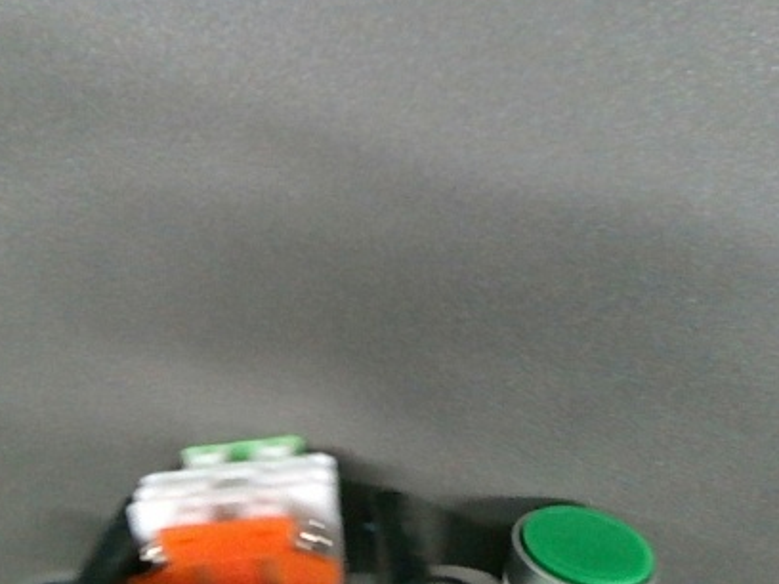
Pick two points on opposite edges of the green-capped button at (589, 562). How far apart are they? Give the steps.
Actual size: about 2.6 cm
Edges: (510, 556), (654, 568)
Size in pixels = sqrt((654 - 510)^2 + (568 - 556)^2) = 144 px
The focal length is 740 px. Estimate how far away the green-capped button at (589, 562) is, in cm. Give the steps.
Depth = focal length * actual size / size in pixels = 740 * 2.6 / 144 = 13.4 cm
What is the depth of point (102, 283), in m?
0.14
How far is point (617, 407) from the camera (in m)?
0.15
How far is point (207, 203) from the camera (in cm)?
13.6
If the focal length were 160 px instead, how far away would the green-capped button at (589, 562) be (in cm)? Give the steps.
Depth = focal length * actual size / size in pixels = 160 * 2.6 / 144 = 2.9 cm
